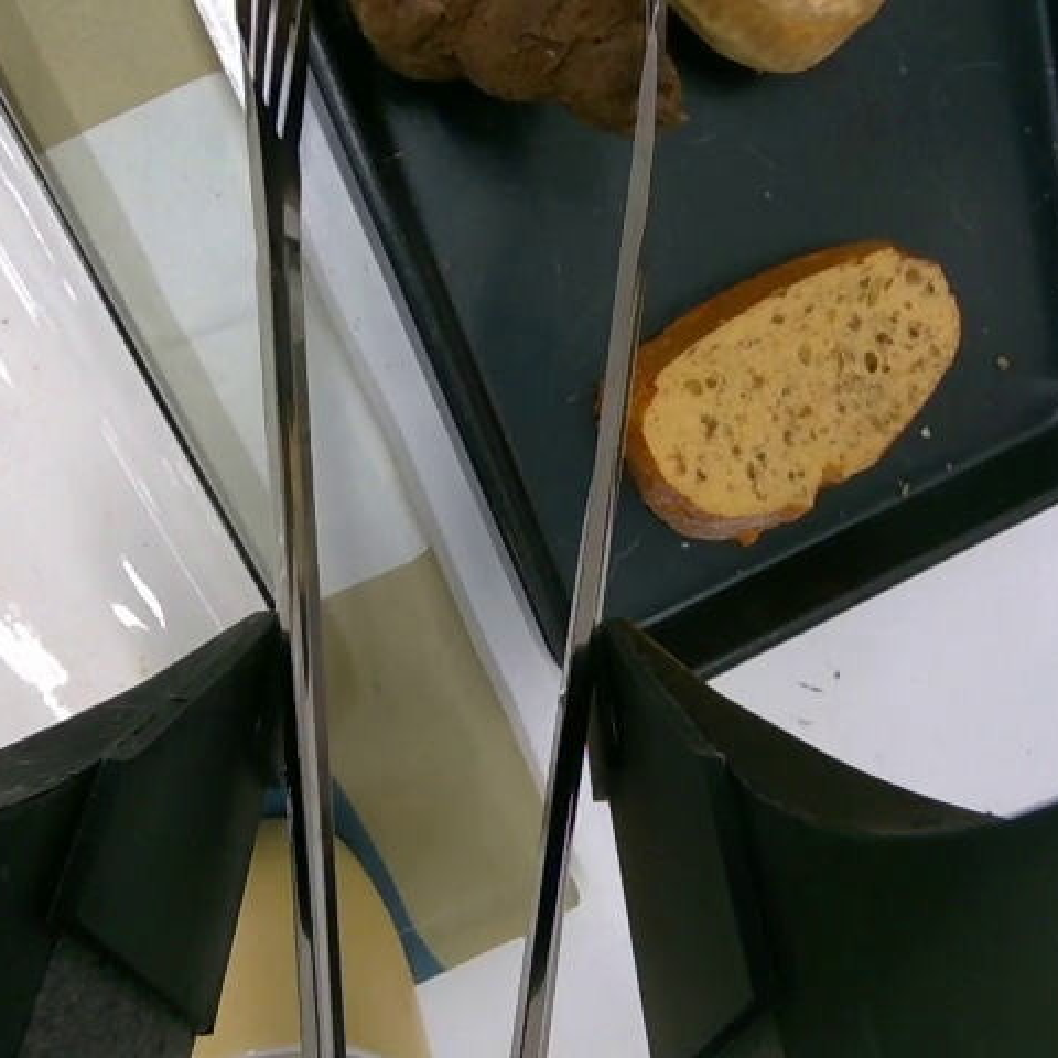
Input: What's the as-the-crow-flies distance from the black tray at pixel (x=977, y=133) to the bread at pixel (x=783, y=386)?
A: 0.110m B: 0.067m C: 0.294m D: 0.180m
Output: A
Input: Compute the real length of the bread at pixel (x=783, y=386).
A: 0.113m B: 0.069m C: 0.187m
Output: A
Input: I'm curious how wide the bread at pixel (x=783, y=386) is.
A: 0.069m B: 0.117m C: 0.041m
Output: A
